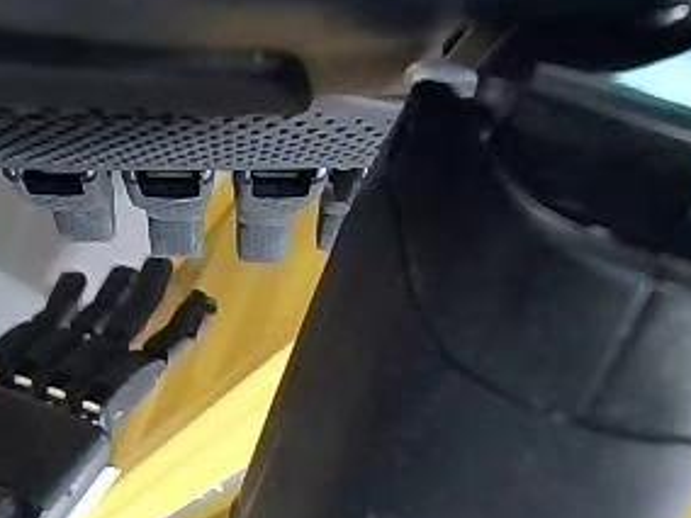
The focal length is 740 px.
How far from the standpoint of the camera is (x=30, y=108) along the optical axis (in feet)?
0.217

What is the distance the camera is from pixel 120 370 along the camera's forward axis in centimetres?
30.4

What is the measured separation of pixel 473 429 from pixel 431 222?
0.017m

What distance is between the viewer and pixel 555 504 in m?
0.060

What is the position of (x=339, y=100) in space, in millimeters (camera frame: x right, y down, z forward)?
(-1, -17, 83)

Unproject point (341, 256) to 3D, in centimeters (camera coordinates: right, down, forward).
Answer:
(0.0, 0.0, 6.7)

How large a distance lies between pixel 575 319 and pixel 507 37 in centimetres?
2.1

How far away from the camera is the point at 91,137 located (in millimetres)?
89

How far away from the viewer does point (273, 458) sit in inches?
2.85

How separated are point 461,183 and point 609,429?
21 mm

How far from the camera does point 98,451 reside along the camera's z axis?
0.921ft

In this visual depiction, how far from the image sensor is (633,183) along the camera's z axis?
56 millimetres

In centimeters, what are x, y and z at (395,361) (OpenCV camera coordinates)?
(0.4, 0.9, 6.0)

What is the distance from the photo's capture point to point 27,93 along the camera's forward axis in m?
0.062

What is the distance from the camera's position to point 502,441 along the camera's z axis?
59 millimetres
